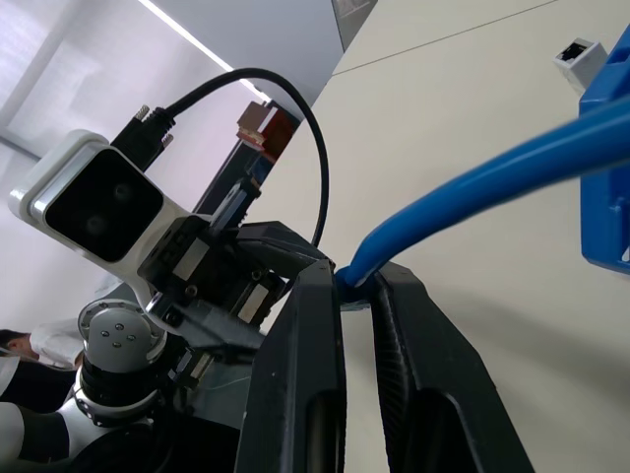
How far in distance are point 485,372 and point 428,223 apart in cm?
2.6

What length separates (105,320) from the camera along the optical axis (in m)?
0.251

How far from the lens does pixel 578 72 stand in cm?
20.4

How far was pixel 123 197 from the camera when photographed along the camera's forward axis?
16.2 cm

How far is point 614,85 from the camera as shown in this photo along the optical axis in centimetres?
12.9

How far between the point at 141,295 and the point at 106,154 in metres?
0.065

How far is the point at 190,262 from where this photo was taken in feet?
0.554

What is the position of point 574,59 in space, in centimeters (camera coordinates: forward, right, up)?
(20.3, 14.0, 9.4)

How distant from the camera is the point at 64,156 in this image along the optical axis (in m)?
0.152

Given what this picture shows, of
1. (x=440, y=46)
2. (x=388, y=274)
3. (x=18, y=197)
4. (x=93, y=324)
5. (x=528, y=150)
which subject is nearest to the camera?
(x=528, y=150)

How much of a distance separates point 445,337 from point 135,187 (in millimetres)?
142

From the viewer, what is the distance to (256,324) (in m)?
0.187

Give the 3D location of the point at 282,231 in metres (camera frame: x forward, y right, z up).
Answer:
(0.163, -0.012, 0.002)

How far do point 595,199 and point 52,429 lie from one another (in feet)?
1.213

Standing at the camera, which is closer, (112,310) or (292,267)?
(292,267)

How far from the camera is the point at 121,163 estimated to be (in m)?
0.157

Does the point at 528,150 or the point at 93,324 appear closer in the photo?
the point at 528,150

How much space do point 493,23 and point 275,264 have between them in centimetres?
33.9

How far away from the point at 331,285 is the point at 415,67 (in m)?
0.423

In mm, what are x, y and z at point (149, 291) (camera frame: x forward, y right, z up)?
(178, -74, -25)

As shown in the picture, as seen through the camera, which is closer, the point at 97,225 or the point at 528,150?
the point at 528,150

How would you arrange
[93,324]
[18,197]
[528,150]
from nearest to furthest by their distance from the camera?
[528,150] → [18,197] → [93,324]

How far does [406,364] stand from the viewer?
6.2 cm
